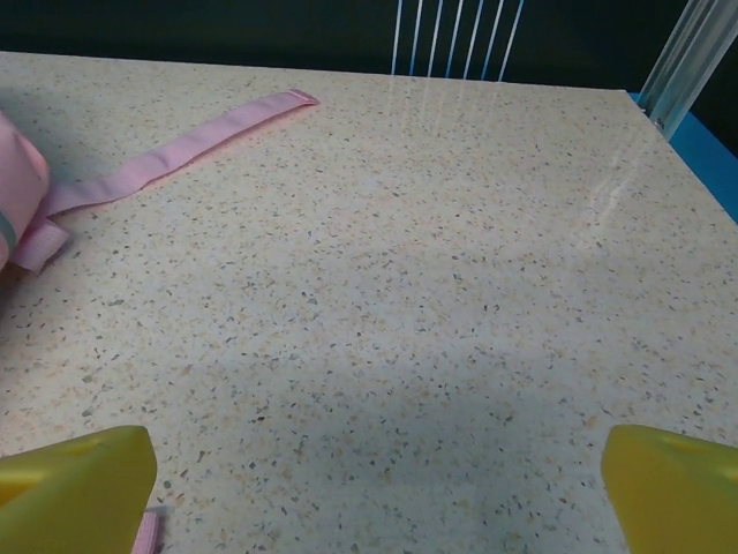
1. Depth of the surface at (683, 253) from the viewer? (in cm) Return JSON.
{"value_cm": 29.3}
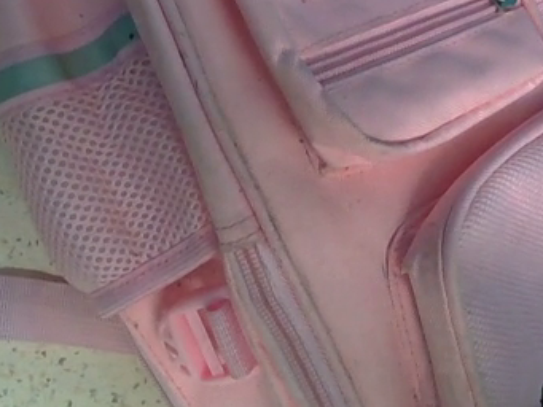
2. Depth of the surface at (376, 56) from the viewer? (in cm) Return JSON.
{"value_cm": 18.9}
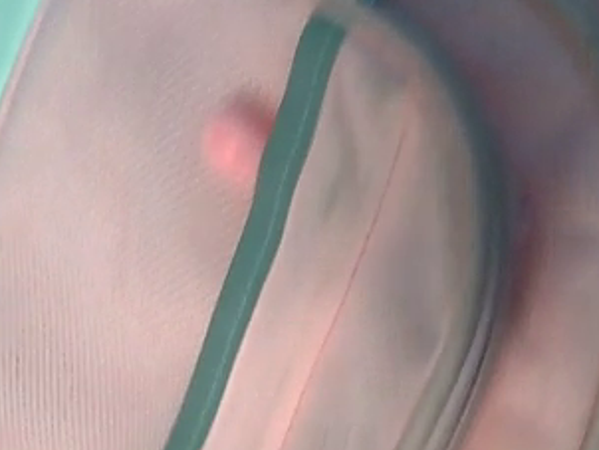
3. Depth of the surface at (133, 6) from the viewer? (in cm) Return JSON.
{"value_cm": 18.6}
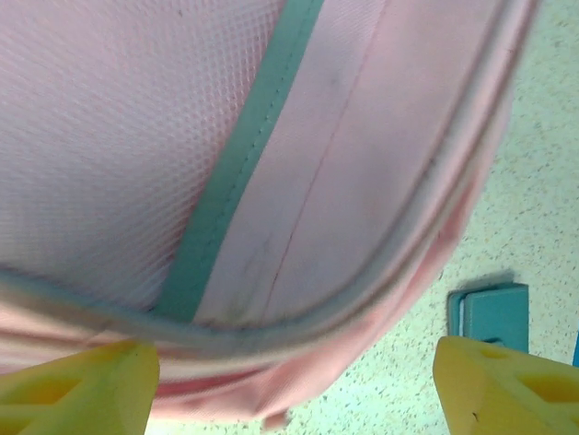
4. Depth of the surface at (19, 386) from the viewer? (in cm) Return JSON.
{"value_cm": 6.8}
